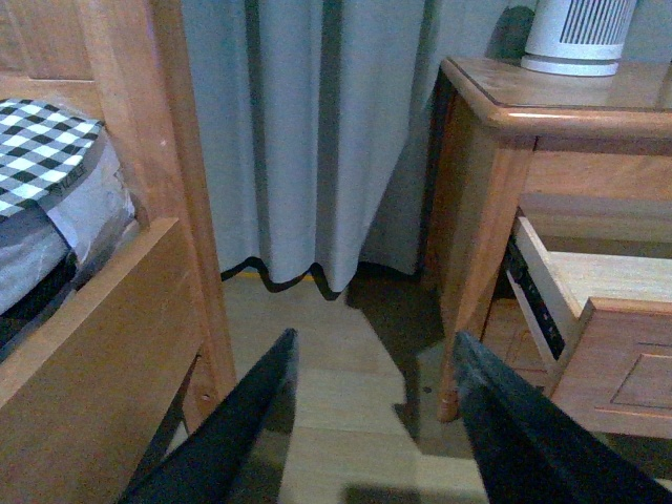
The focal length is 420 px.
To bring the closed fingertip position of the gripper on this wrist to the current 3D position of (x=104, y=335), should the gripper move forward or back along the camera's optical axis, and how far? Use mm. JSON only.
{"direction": "forward", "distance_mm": 185}

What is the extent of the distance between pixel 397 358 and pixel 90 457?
0.594m

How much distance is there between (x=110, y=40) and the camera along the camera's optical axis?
318 millimetres

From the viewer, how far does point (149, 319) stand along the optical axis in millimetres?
353

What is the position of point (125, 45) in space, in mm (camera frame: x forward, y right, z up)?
(321, -163, 164)

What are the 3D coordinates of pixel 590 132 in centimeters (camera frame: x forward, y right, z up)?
(39.6, 24.3, 11.9)

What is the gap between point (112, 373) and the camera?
11.72 inches

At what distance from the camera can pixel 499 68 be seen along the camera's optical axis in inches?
24.08

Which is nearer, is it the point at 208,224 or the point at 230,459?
the point at 230,459

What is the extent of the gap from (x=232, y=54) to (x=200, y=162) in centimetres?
35.1

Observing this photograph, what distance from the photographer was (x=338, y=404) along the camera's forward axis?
701 mm

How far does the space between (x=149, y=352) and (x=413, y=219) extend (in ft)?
2.062

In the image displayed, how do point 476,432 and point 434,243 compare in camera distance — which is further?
point 434,243

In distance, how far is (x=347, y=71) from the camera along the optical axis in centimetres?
67.3

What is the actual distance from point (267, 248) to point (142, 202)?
0.517 metres

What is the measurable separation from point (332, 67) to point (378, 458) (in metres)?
0.628

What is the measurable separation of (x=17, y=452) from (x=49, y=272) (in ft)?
0.396

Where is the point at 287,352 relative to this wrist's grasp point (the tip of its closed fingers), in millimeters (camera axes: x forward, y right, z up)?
(-12, -19, 1)

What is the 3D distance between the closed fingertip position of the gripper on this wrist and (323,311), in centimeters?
82.5

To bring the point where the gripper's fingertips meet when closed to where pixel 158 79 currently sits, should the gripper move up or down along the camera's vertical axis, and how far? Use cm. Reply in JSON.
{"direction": "up", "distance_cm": 16.6}

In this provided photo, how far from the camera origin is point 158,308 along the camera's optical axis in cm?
36.8

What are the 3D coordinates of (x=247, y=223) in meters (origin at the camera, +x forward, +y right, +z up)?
(0.888, -0.187, 0.074)

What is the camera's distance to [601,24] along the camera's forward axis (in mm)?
539

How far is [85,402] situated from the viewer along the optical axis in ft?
0.883

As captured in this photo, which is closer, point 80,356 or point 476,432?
point 476,432

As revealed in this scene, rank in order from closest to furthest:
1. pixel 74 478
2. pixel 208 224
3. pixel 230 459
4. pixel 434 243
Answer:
pixel 230 459
pixel 74 478
pixel 208 224
pixel 434 243

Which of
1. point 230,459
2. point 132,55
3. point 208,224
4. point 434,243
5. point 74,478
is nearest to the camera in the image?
point 230,459
